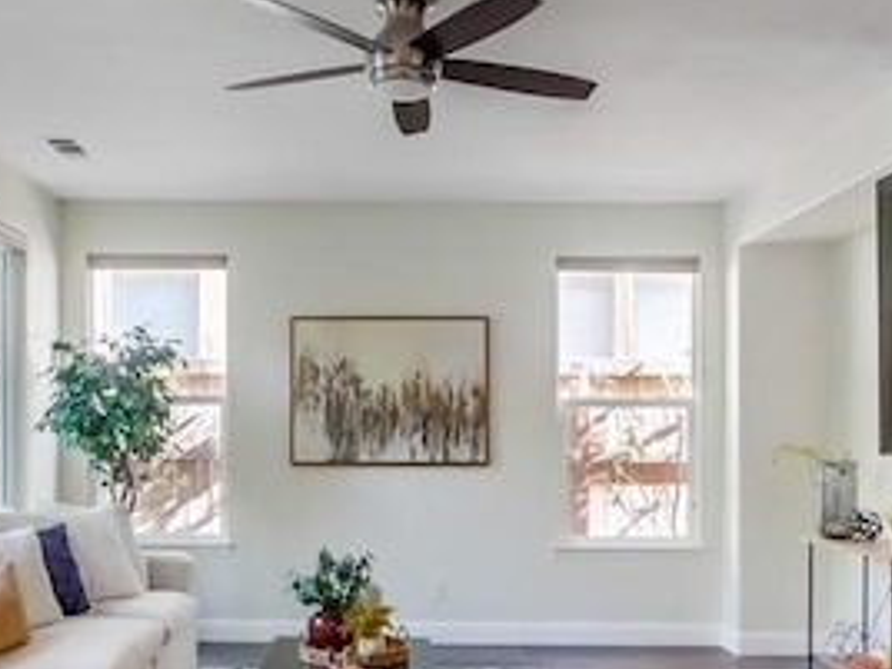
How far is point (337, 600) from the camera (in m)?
3.527
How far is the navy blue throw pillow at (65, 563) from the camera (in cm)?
389.1
